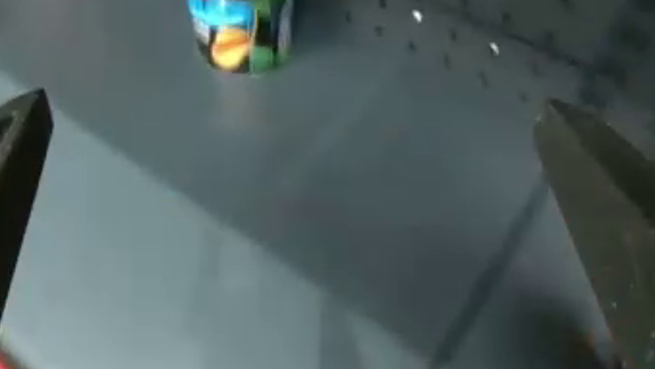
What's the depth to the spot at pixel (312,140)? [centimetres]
Roughly 41.1 centimetres from the viewpoint.
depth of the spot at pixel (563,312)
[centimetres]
Estimated at 36.1 centimetres.
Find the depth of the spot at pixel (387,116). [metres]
0.424 metres or so.
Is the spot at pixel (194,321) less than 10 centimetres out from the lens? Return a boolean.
false
